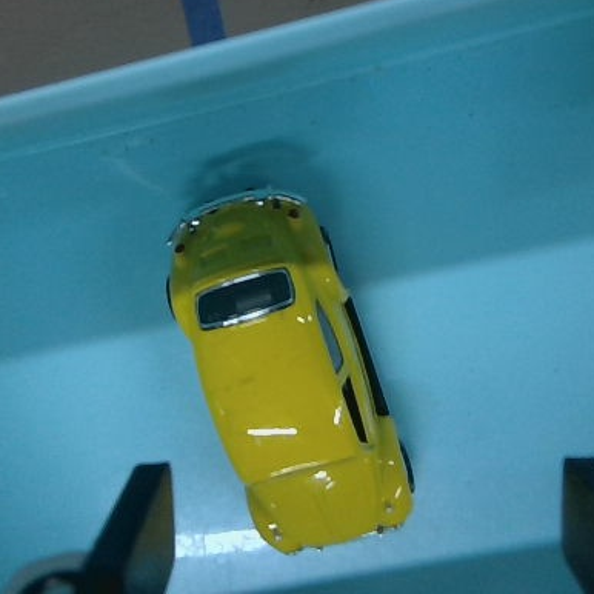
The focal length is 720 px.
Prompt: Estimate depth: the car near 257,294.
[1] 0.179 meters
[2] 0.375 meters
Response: [1] 0.179 meters

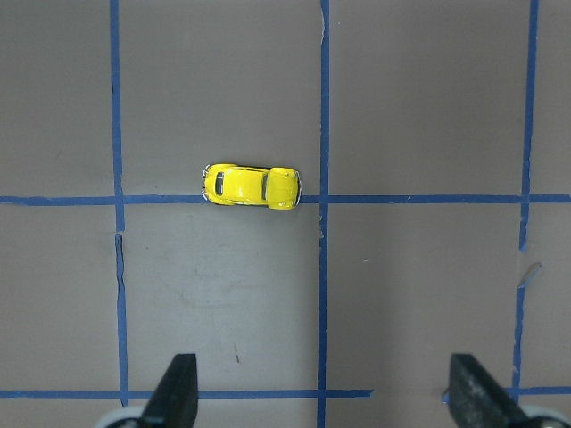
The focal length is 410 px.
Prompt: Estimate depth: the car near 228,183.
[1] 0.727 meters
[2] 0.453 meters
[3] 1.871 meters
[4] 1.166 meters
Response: [2] 0.453 meters

